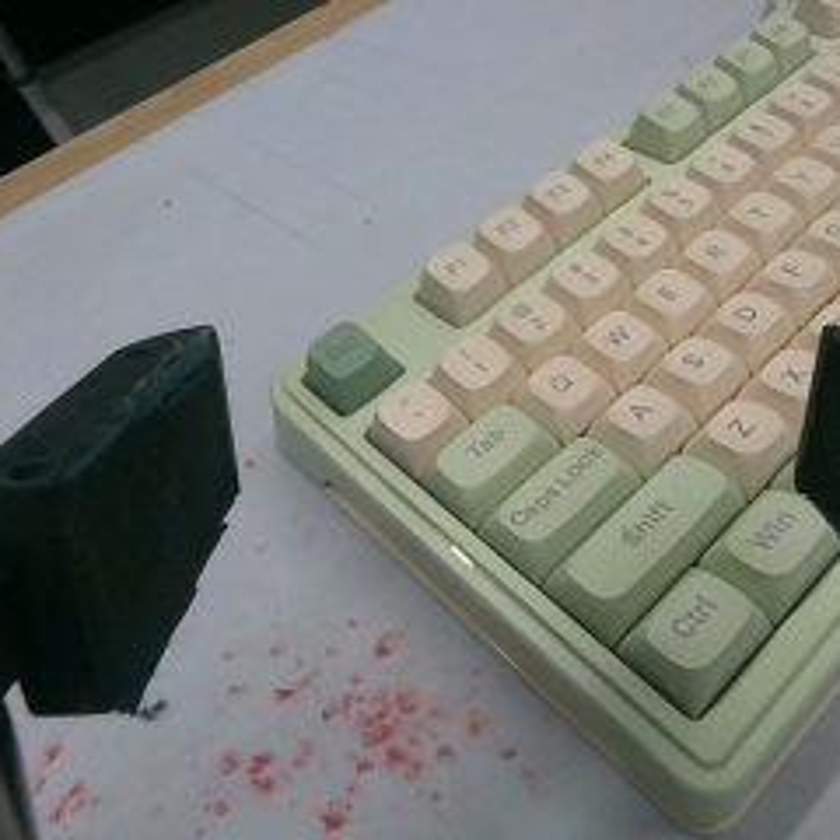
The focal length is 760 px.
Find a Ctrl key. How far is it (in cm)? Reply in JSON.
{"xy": [687, 649], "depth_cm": 13.0}
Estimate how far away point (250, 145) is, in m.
0.35
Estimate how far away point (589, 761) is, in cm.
14.8
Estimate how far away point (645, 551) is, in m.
0.14
